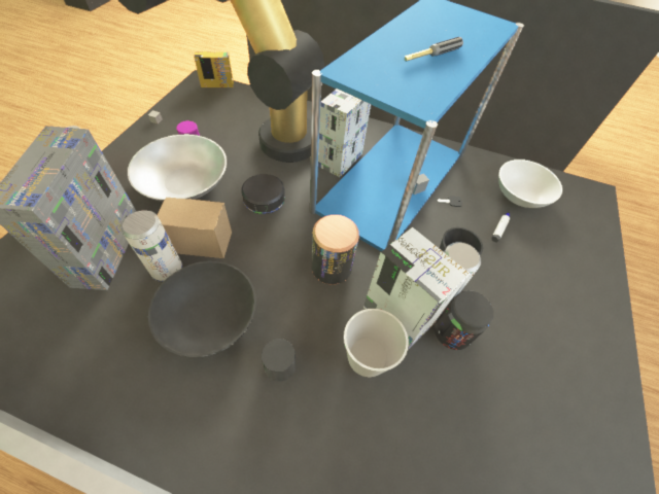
1. How much is the distance from the cup at 375,342 to the box at 214,69? Round it.
79 cm
2. Ranking the box at 214,69 and the spot at pixel 372,355 by distance from the camera, which comes out farther?
The box at 214,69
3. distance from camera to the spot at pixel 154,50? Round it.
221 cm
4. How far is the cup at 375,342 from me, looking through this camera? Round it.
58 cm
5. Tell me the distance from the camera to the spot at pixel 455,135. Round it.
122 cm
6. How far away does the spot at pixel 327,103 sit from the point where this was shot? Round it.
68 cm
7. Of the spot at pixel 173,195 and the spot at pixel 344,258, which lies nearer to the camera?
The spot at pixel 344,258
8. What's the depth of the spot at pixel 650,300 in this frame? Round it.
140 cm
